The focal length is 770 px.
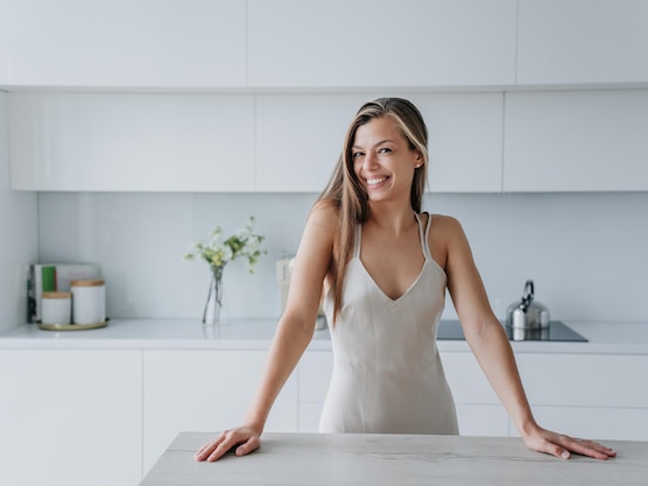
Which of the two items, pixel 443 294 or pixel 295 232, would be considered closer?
pixel 443 294

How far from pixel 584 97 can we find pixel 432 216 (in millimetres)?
1302

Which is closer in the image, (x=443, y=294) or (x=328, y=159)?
(x=443, y=294)

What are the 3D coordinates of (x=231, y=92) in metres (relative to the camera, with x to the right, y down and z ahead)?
(-0.36, -0.59, 3.02)

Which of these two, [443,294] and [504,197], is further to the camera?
[504,197]

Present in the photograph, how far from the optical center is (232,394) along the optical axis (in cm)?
287

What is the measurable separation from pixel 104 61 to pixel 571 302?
2139 mm

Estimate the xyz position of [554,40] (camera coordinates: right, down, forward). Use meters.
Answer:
(0.84, -0.74, 2.83)

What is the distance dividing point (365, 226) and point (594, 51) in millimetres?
1436

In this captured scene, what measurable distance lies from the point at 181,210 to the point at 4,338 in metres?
0.91

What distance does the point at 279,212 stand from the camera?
11.1ft

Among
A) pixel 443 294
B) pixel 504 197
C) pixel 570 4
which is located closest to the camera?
pixel 443 294

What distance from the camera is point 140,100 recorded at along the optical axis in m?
3.06

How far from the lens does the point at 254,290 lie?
341 cm

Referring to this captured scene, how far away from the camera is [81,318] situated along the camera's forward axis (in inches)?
124

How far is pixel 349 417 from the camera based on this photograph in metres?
1.86

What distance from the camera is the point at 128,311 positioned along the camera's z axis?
341 centimetres

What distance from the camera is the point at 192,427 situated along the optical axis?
9.49ft

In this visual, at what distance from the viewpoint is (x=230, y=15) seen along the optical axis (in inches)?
114

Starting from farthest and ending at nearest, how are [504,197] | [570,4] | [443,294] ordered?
[504,197], [570,4], [443,294]

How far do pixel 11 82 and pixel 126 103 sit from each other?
42 cm

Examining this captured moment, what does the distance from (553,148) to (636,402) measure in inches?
38.7

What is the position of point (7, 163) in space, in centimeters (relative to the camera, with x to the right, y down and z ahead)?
(-124, -31, 306)
